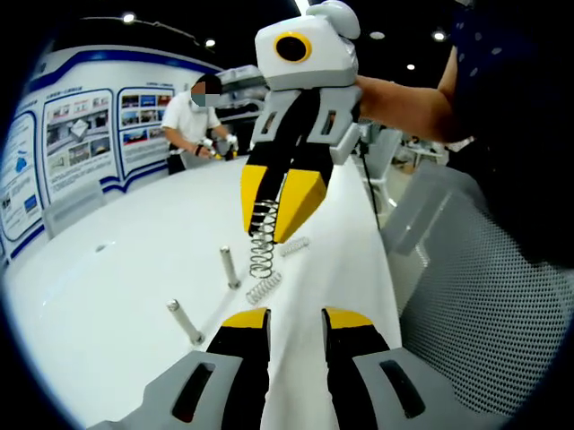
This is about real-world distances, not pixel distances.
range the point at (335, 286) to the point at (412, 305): 104 millimeters
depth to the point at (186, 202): 532 millimeters
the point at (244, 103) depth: 2060 millimeters
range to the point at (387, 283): 218 millimeters
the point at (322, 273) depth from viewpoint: 247 millimeters
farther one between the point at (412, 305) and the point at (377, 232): the point at (377, 232)
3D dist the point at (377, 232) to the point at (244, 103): 2428 millimeters
